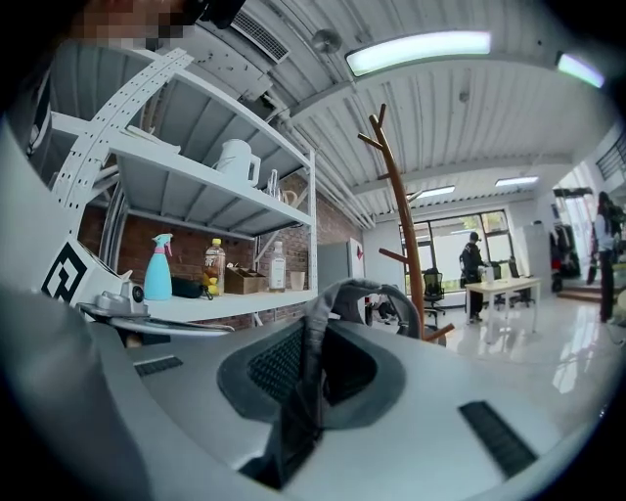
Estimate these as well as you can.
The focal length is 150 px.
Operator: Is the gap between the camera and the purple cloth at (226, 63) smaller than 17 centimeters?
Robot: I don't see the purple cloth anywhere in the frame.
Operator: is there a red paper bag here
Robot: No.
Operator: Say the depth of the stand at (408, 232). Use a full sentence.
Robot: The depth of the stand at (408, 232) is 35.8 centimeters.
